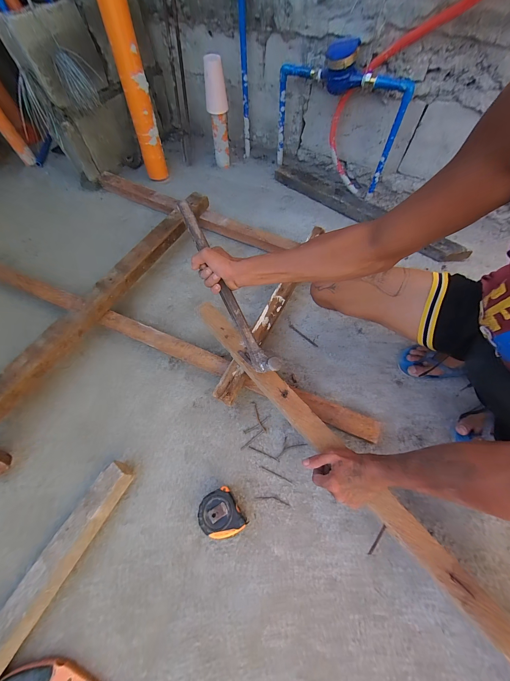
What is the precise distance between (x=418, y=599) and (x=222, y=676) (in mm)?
372

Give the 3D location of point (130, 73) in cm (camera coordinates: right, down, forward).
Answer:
(-40.6, -86.9, 78.2)

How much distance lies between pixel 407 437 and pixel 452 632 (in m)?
0.323

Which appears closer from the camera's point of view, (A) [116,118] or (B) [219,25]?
(B) [219,25]

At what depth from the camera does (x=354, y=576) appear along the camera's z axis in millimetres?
460

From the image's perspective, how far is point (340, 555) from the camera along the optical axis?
0.476 meters

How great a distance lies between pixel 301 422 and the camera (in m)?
0.485

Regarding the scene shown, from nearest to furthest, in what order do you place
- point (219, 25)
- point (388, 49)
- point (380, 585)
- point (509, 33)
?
point (380, 585) → point (509, 33) → point (388, 49) → point (219, 25)

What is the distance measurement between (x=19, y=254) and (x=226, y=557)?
1.180m

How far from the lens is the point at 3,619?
1.336 feet

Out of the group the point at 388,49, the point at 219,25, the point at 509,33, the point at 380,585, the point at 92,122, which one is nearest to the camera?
the point at 380,585

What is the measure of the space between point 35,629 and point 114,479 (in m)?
0.261

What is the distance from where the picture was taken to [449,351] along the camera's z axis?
1.606ft

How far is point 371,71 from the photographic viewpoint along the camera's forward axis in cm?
70.2

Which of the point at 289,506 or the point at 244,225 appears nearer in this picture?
the point at 289,506

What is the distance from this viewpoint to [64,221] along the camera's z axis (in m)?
0.977

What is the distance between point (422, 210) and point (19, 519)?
903 mm

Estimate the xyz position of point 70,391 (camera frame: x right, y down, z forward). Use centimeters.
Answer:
(-49.1, 13.5, 63.9)

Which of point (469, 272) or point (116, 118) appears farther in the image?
point (116, 118)

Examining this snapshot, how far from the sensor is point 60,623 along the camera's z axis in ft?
1.430

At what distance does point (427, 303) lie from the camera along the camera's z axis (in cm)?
46.9

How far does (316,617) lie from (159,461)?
41.9 cm

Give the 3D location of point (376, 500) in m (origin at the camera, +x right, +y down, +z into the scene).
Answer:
(0.217, 0.287, 0.431)
